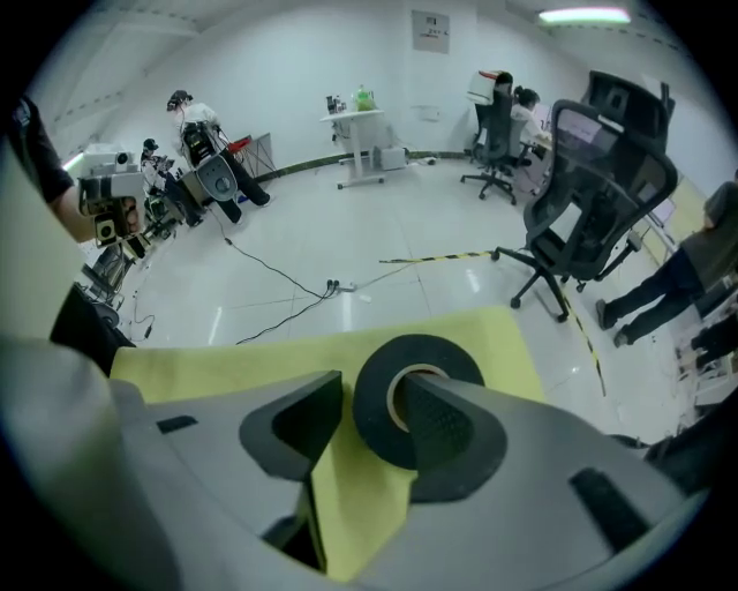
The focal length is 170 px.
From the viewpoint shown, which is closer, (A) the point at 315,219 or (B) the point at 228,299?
(B) the point at 228,299

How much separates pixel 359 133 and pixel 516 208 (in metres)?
2.206

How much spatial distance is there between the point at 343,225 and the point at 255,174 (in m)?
2.233

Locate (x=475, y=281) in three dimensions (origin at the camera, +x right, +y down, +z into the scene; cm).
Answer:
(65.9, -4.2, 99.8)

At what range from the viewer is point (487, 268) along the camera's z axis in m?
1.046

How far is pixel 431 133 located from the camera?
1.999 metres

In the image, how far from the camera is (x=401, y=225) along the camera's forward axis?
135.2cm

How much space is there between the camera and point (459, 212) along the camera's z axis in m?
1.410

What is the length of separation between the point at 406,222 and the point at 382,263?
49.6 centimetres

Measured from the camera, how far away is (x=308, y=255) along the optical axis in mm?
1256

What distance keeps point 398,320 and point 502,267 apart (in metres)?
0.843

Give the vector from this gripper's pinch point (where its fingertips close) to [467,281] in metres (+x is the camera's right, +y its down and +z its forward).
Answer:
(0.611, -0.095, 0.898)

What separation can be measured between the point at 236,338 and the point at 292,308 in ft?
1.381

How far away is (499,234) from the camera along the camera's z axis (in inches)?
48.02

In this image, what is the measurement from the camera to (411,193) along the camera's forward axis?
64.65 inches

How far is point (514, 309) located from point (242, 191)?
2747 millimetres

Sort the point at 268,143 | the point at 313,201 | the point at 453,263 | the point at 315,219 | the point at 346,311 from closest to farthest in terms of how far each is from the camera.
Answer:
the point at 346,311 → the point at 453,263 → the point at 315,219 → the point at 313,201 → the point at 268,143

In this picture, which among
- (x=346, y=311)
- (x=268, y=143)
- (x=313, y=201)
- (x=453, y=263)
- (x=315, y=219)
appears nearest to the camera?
(x=346, y=311)

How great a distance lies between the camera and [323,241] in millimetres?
1326

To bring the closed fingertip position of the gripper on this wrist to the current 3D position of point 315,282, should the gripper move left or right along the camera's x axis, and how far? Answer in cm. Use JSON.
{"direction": "left", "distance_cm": 35.9}

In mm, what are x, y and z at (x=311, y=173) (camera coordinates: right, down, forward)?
(-873, -1681, 2220)

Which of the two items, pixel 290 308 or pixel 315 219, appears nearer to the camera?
pixel 290 308

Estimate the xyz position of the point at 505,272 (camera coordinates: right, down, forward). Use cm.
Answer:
(91.9, -10.1, 101.2)

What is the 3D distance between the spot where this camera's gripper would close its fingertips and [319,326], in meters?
0.884

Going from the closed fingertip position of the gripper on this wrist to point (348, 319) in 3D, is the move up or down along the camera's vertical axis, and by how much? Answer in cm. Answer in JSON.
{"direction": "down", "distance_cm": 12.0}

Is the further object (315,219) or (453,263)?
(315,219)

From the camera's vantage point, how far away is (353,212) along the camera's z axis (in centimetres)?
151.2
